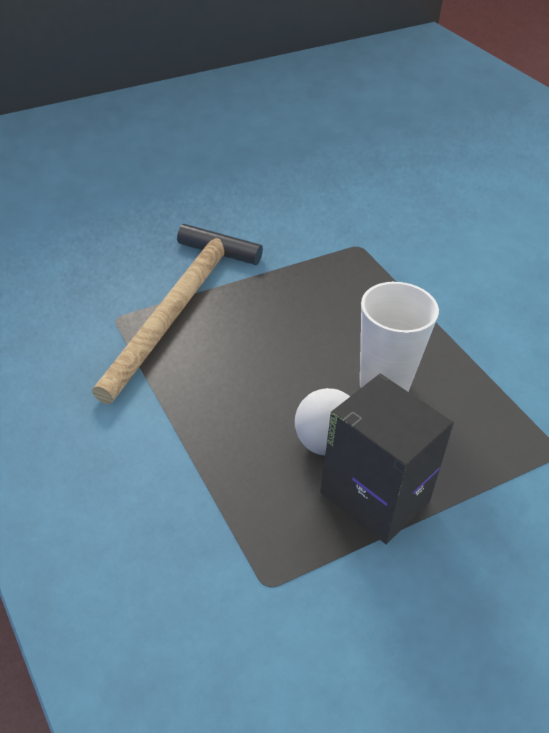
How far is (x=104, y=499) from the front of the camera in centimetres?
74.5

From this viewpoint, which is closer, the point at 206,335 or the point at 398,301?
the point at 398,301

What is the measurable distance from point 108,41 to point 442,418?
0.929m

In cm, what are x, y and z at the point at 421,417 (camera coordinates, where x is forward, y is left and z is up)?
(67.3, -12.6, -4.4)

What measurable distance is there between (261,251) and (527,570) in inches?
20.14

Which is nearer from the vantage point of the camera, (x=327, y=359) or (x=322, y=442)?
(x=322, y=442)

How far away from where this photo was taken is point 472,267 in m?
1.022

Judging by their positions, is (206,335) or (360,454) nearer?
(360,454)

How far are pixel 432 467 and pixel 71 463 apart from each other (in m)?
0.350

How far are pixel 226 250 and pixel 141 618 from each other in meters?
0.498

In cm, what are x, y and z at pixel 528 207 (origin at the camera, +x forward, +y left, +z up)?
(112.6, -36.5, 22.8)

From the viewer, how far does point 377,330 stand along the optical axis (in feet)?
2.513

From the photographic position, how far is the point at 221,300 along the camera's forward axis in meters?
0.956

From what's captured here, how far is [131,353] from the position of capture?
0.850 meters

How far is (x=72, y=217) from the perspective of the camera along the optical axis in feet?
3.501

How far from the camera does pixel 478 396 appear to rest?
33.72 inches

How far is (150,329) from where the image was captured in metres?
0.878
